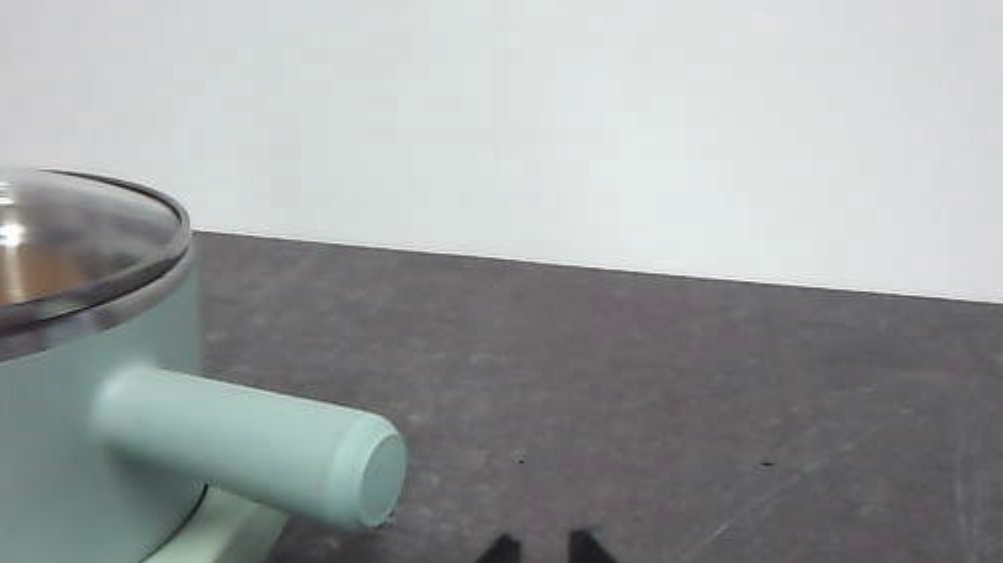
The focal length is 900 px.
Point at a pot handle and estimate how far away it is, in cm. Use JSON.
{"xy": [328, 462], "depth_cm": 22.5}
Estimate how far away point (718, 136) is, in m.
0.701
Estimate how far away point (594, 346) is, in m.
0.595
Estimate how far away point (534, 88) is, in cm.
70.4
